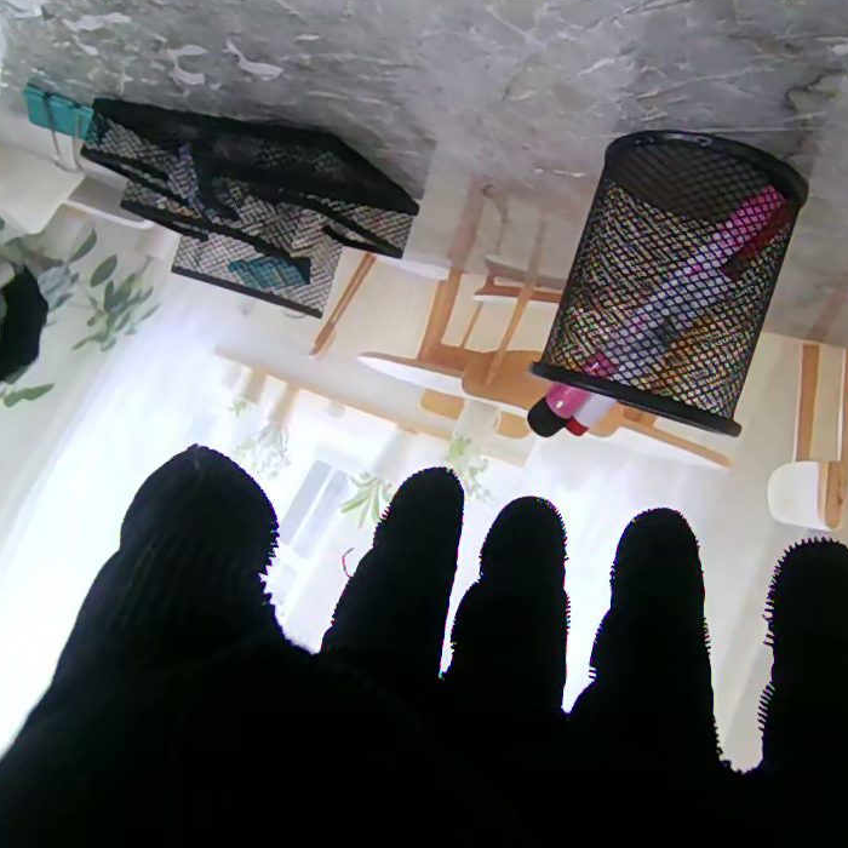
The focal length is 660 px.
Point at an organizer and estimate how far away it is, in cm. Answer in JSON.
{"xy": [251, 199], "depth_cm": 42.8}
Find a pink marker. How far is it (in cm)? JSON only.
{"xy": [693, 279], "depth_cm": 25.2}
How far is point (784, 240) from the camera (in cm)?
25.6
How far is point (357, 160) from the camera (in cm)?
38.7
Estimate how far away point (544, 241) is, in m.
0.462
